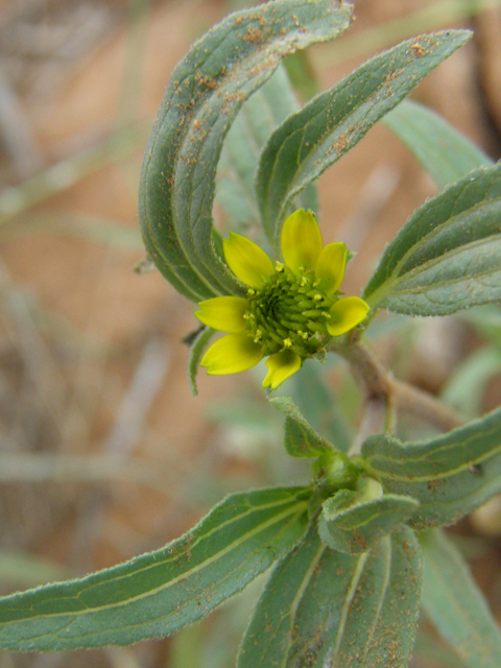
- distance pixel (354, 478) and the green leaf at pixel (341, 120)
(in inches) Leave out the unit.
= 1.2
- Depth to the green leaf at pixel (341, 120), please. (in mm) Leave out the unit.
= 78
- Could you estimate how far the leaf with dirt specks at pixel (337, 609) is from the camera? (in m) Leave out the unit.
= 0.080
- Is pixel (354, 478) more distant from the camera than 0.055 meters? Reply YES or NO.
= YES
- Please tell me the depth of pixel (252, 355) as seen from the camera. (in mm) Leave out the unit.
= 82
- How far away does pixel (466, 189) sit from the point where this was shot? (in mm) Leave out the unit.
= 76
